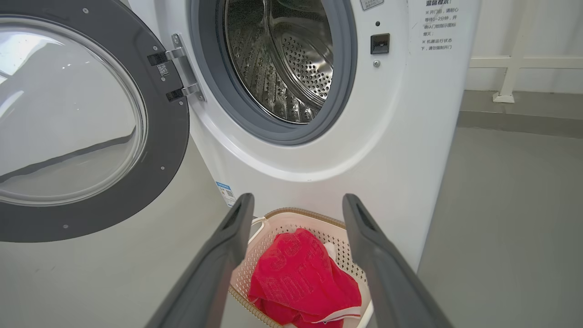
For this photo, is the cream basket at pixel 314,222 or the red clothes at pixel 296,278 closer to the camera?
1) the red clothes 2) the cream basket
1)
For this photo, is the spot at 248,79 or the spot at 172,232 closer to the camera?
1) the spot at 248,79 2) the spot at 172,232
1)
For this photo, is the spot at 523,226 or the spot at 498,272 closer to the camera?
1) the spot at 523,226 2) the spot at 498,272
2)
For this photo, is the spot at 449,204 or the spot at 164,42 closer to the camera?
1) the spot at 449,204 2) the spot at 164,42
2)
If I'm looking through this camera, how far away is the spot at 386,167?
1) 598 millimeters 2) 348 millimeters
2)
